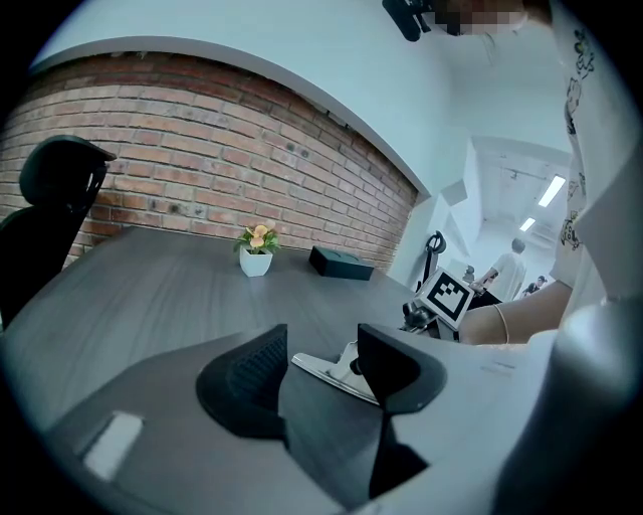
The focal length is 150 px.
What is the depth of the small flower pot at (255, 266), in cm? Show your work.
Physical size ≈ 7.6 cm
Edges: (240, 260), (269, 265)
Size in pixels = √((269 - 240)² + (265 - 260)²) = 29 px
Distance = focal length × physical size / size in pixels = 150 × 7.6 / 29 = 39.3 cm
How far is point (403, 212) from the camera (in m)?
1.15
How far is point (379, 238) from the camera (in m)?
1.09
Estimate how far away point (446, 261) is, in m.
2.08
